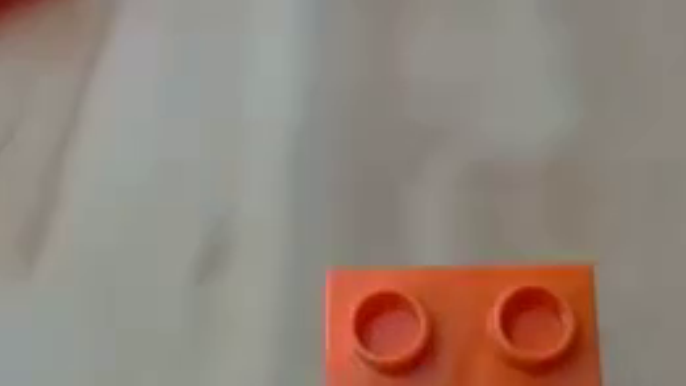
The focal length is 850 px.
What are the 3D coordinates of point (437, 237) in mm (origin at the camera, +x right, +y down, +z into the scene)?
(26, 12, 231)

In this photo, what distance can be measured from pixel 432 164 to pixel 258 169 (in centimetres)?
5.3

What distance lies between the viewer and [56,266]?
0.247 metres

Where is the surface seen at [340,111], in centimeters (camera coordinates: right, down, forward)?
(-0.1, -2.5, 27.4)

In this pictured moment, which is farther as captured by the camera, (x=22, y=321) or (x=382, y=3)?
(x=382, y=3)

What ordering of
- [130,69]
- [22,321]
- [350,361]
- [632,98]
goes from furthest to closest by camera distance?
[130,69]
[632,98]
[22,321]
[350,361]

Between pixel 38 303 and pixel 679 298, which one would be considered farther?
pixel 38 303

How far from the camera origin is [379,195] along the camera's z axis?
246 mm

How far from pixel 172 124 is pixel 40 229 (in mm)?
54

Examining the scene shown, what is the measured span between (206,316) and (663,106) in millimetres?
146

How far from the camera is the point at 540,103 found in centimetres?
26.1

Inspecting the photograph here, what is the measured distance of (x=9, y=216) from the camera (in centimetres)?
26.5

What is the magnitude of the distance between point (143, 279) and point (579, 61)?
149 mm

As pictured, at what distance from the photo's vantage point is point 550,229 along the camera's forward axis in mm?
227

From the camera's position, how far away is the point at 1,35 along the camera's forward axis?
33.6cm

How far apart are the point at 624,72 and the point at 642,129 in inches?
1.04

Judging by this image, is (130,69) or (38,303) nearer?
(38,303)

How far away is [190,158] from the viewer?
0.885ft

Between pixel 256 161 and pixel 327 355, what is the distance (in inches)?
6.78

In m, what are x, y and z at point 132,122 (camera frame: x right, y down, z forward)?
(-0.069, -0.022, 0.287)

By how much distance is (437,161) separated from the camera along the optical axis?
251 millimetres

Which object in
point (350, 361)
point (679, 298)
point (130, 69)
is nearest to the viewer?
point (350, 361)

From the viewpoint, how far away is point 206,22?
32.0 centimetres
